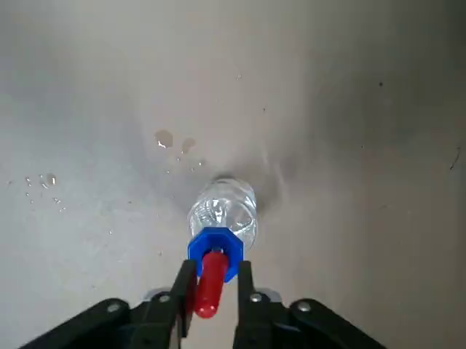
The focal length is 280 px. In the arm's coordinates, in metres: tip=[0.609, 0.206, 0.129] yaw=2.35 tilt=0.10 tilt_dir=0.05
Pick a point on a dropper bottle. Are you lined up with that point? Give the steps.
Dropper bottle: pixel (221, 211)
Where the gripper would land: (218, 274)
Error right in the image ≈ -0.004 m
Error up in the image ≈ 0.018 m
Image right, in the arm's axes = (cos(yaw), sin(yaw)) = (cos(2.35), sin(2.35)) = (-0.703, 0.711)
Image up, in the arm's axes = (-sin(yaw), cos(yaw)) = (-0.711, -0.703)
Move = error right * image right + error up * image up = -0.004 * (-0.703, 0.711) + 0.018 * (-0.711, -0.703) = (-0.010, -0.015) m
New position = tip + move = (0.609, 0.206) + (-0.010, -0.015) = (0.599, 0.191) m
Length of the move = sqrt((-0.010)^2 + (-0.015)^2) = 0.018 m
Lined up (within 0.02 m)? 0.018 < 0.02, so yes
